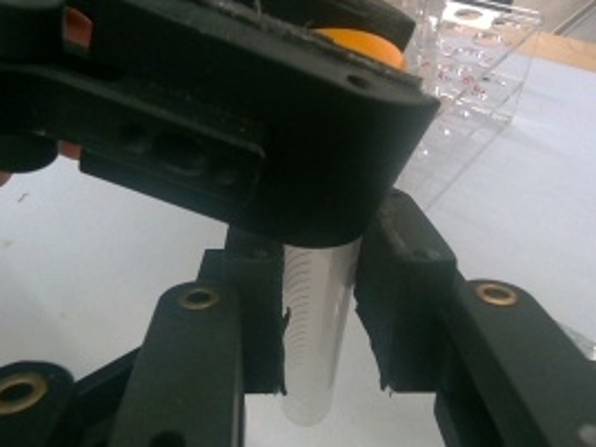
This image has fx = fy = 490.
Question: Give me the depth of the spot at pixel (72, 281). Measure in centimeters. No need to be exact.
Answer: approximately 25 centimeters

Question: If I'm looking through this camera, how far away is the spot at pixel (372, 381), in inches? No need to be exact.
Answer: approximately 8 inches

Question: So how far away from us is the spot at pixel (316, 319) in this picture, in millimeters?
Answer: approximately 99 millimeters

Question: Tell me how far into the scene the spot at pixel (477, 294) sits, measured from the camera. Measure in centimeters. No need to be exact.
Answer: approximately 7 centimeters

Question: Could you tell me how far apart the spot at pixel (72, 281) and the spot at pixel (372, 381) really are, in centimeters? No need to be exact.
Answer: approximately 16 centimeters

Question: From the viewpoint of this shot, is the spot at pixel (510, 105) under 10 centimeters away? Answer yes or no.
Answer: no

